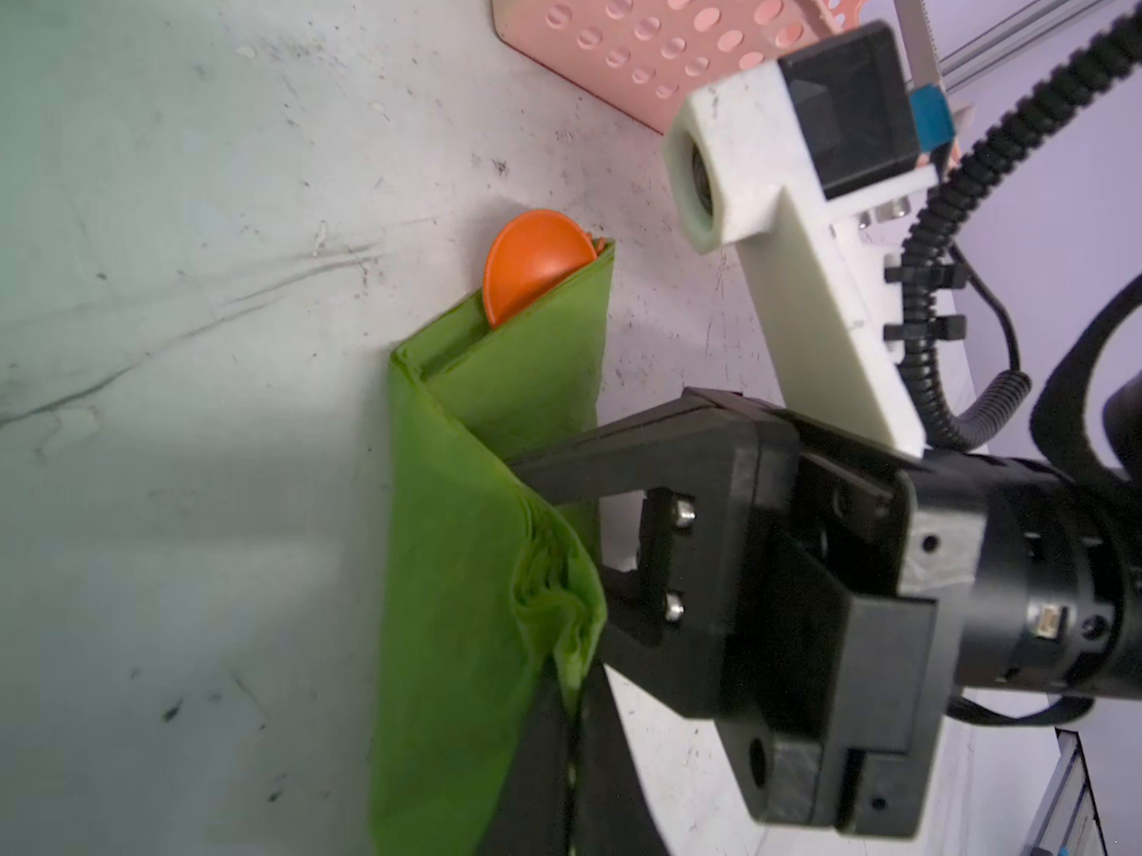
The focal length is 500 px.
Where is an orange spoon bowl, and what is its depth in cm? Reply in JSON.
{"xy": [541, 249], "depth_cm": 15.9}
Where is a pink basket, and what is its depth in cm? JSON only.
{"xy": [650, 28], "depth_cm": 18.8}
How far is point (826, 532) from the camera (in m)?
0.104
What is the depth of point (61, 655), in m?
0.091
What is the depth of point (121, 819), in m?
0.091
